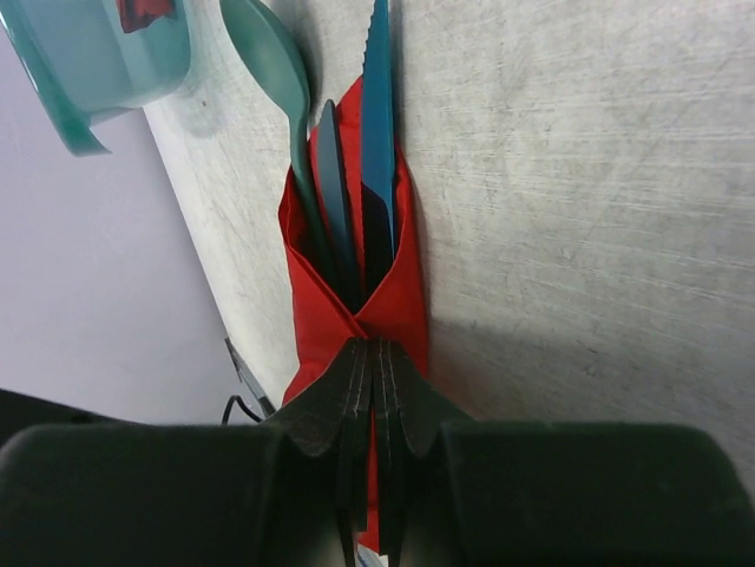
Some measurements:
If you swept your eyes up from the bottom edge of the picture, which of the blue knife located at (332, 171) or the teal spoon located at (266, 46) would you come to first?
=> the blue knife
In pixel coordinates with the origin at the top-left and y increasing downward, which has the larger y value: the teal spoon located at (266, 46) or the blue knife located at (332, 171)?
=> the blue knife
